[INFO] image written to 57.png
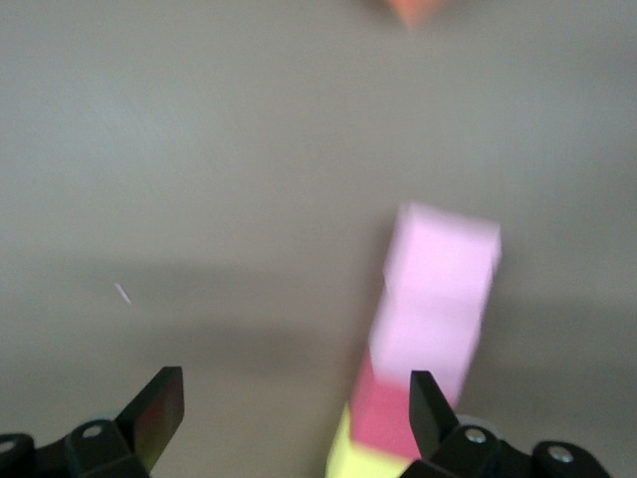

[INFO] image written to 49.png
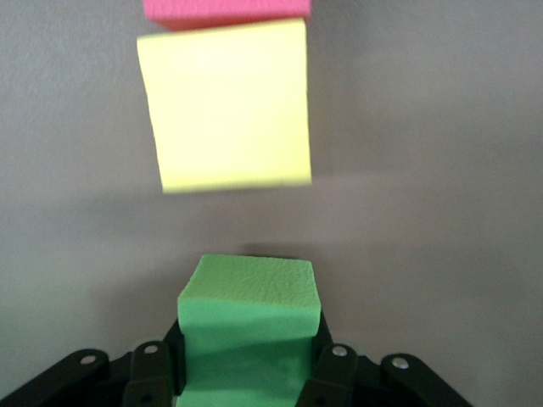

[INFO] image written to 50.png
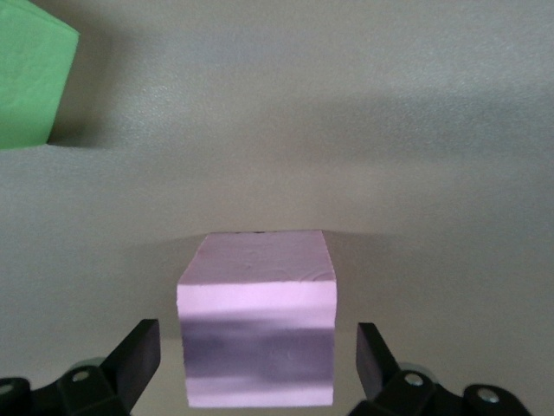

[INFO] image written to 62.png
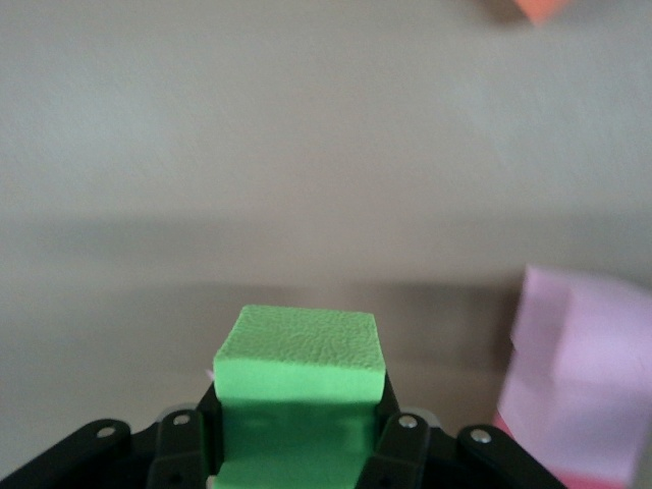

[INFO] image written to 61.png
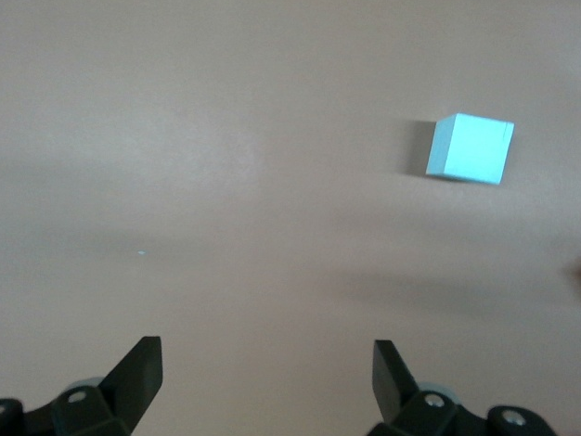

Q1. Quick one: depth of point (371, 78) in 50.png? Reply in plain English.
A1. About 16.1 centimetres from the camera.

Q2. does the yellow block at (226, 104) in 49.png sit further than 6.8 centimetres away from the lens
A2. Yep.

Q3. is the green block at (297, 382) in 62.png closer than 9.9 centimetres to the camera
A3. Nope.

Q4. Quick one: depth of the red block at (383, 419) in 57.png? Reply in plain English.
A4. 27.8 centimetres from the camera.

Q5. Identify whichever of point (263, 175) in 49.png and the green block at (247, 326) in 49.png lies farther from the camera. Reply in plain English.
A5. Point (263, 175) in 49.png is more distant.

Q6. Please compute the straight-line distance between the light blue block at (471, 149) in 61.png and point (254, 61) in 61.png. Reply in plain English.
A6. Straight line: 26.1 centimetres.

